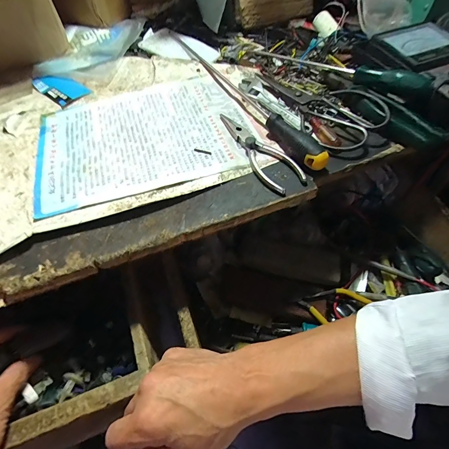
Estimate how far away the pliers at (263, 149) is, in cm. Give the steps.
Opposite edges: (219, 114), (307, 185)
True size across the view: about 13.9 cm
Size in the image = sqrt((307 - 219)^2 + (185 - 114)^2) = 113 px
Focal length: about 290 px
Distance = focal length * true size / size in the image = 290 * 13.9 / 113 = 35.7 cm
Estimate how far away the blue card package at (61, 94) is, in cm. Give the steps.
Opposite edges: (32, 80), (91, 92)
True size across the view: about 9.4 cm
Size in the image = sqrt((91 - 32)^2 + (92 - 80)^2) = 60 px
Distance = focal length * true size / size in the image = 290 * 9.4 / 60 = 45.4 cm
